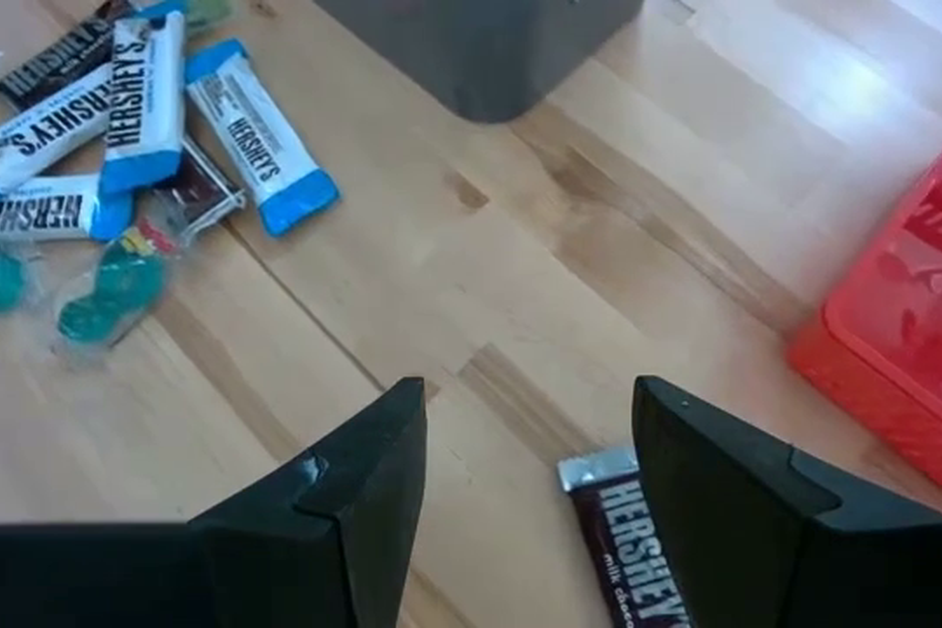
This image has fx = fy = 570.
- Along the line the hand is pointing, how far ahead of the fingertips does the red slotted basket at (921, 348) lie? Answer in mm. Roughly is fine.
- 105 mm
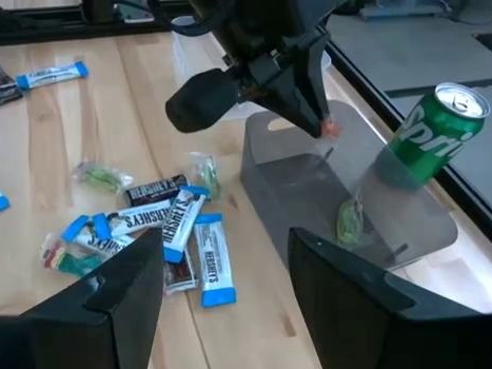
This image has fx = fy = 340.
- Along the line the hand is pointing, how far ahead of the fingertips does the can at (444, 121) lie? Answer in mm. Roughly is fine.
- 250 mm
